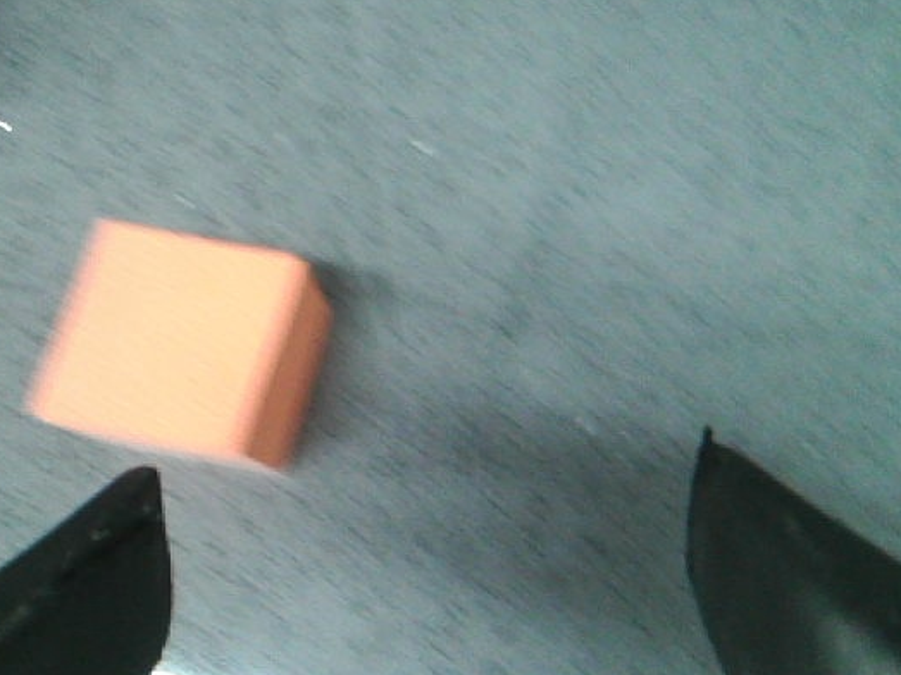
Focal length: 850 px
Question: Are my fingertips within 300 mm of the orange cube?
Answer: Yes

